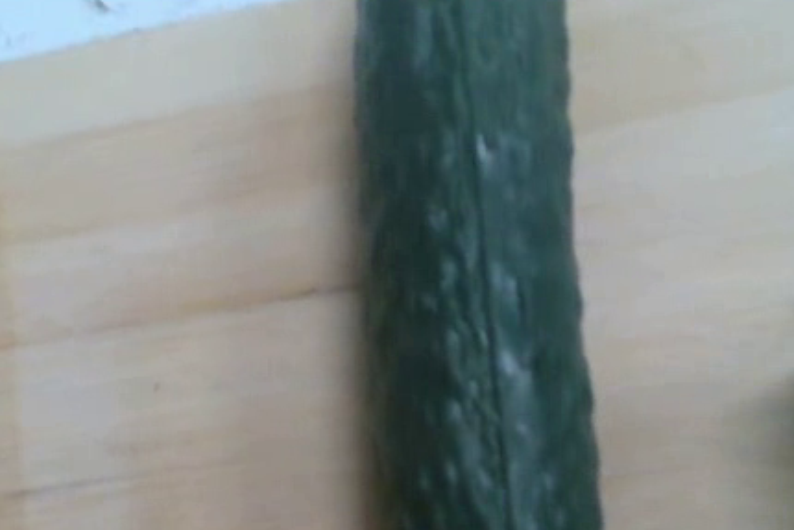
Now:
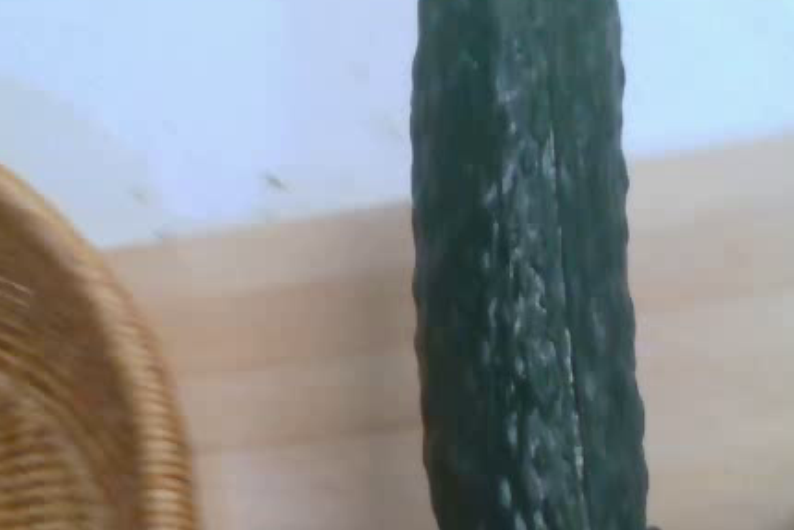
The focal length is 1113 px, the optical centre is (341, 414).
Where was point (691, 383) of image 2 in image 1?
[628, 222]
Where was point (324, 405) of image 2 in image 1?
[144, 279]
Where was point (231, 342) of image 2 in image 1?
[23, 203]
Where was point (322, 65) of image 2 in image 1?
out of view
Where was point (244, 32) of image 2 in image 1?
out of view
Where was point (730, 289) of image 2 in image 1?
[677, 93]
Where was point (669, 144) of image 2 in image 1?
out of view
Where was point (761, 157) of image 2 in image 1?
out of view
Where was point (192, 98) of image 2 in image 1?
out of view
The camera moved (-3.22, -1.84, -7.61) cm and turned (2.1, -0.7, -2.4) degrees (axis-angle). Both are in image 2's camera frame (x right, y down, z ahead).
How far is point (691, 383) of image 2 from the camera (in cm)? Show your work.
In image 1: (628, 222)
Lens distortion: small
Corrected for the turn = (628, 222) rotated by (-2.1, 0.7, 2.4) degrees = (648, 276)
Disparity in y = 276 - 383 = -107 px
Pixels from centre = 276 - 414 = -138 px
Depth = (focal length * move down - pixels from centre * move ahead) / disparity = (1113 * (-1.84) - (-138) * (-7.61)) / (-107) = (-2047.92 - 1050.18) / (-107) = -3098.1 / (-107) = 29.0 cm
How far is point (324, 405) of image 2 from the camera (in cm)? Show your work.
In image 1: (144, 279)
Lens distortion: small
Corrected for the turn = (144, 279) rotated by (-2.1, 0.7, 2.4) degrees = (164, 313)
Disparity in x = 164 - 324 = -160 px
Pixels from centre = 164 - 341 = -177 px
Depth = (focal length * move right - pixels from centre * move ahead) / disparity = (1113 * (-3.22) - (-177) * (-7.61)) / (-160) = (-3583.86 - 1346.97) / (-160) = -4930.83 / (-160) = 30.8 cm
